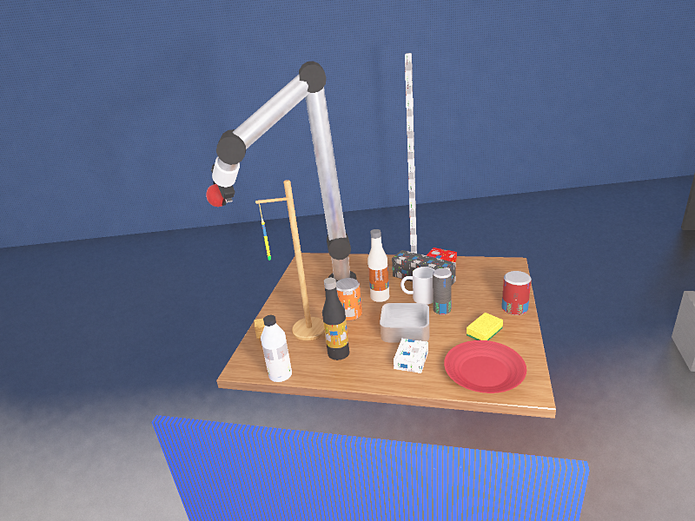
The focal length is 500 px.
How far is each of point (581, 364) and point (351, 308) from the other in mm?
1529

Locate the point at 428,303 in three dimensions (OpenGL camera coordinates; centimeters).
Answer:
(24.9, -13.2, -153.4)

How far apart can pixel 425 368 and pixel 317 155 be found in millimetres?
664

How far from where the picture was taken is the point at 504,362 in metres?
1.267

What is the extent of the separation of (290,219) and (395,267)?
1.656ft

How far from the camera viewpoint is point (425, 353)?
4.250 feet

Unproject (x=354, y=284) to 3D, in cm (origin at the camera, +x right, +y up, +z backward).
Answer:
(1.9, -7.0, -146.4)

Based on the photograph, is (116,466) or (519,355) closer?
(519,355)

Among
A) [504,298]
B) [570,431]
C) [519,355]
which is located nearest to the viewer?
[519,355]

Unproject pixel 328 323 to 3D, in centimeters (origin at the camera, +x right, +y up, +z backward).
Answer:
(-4.8, -16.2, -128.7)

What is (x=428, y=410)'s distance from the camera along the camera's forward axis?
2.263m

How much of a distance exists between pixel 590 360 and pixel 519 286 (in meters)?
1.343

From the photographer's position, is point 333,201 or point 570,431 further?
point 570,431

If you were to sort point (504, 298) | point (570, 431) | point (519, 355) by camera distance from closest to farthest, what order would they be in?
point (519, 355), point (504, 298), point (570, 431)

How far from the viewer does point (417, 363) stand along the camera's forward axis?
1255mm

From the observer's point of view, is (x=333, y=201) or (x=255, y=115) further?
(x=333, y=201)

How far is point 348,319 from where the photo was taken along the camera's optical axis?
1.488 m

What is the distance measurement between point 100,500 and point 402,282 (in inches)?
60.21

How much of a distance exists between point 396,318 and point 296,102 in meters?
0.672

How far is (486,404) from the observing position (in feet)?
3.808

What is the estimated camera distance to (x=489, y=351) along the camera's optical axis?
1302mm

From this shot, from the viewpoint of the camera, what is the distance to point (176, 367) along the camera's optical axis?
268.7cm

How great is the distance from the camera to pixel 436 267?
1.580 metres
